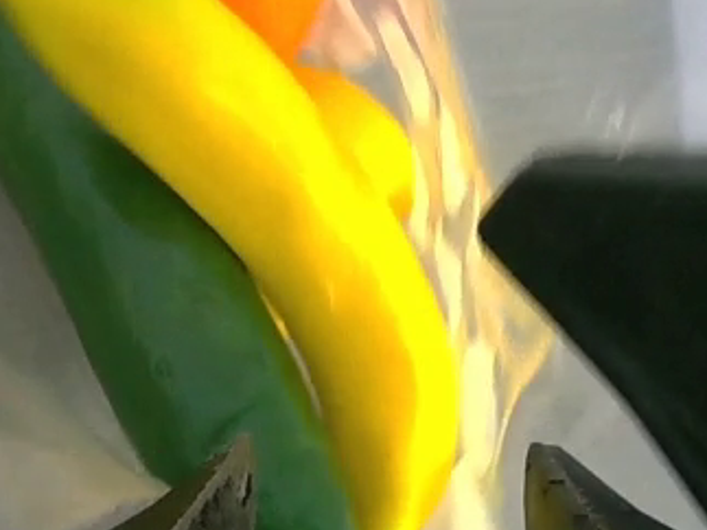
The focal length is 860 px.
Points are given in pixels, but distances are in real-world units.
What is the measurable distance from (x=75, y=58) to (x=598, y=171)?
4.72 inches

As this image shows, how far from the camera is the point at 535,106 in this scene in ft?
1.567

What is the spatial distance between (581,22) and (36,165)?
0.398m

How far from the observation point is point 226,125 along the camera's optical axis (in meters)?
0.176

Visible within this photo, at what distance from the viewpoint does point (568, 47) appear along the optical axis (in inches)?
19.87

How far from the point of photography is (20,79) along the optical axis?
198 mm

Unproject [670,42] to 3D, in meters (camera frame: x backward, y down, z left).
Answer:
(-0.611, -0.157, -0.226)

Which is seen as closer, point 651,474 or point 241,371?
point 241,371

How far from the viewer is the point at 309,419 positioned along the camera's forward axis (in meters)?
0.188

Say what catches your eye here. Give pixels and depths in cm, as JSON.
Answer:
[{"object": "yellow banana", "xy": [263, 196], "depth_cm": 17.9}]

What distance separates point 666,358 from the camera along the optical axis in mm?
92

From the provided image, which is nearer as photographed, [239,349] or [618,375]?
[618,375]

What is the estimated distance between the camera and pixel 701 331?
0.291ft

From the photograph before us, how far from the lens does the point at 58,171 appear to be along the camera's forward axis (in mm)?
194

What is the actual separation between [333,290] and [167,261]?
1.42 inches

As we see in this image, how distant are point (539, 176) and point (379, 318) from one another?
90 millimetres

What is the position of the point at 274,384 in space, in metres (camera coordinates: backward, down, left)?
(-0.186, 0.026, 0.017)

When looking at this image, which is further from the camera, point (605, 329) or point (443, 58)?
point (443, 58)
